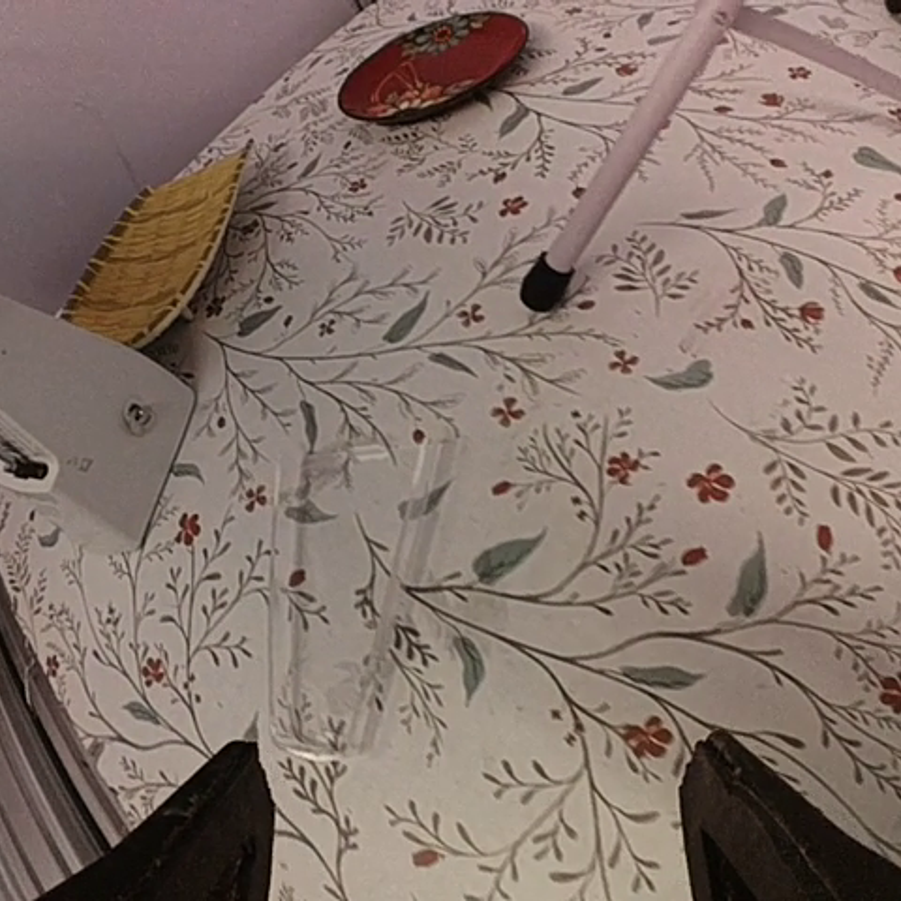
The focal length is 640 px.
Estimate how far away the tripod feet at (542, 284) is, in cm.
29.1
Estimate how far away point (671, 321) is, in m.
0.270
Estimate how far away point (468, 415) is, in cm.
28.5
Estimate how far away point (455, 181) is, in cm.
37.3
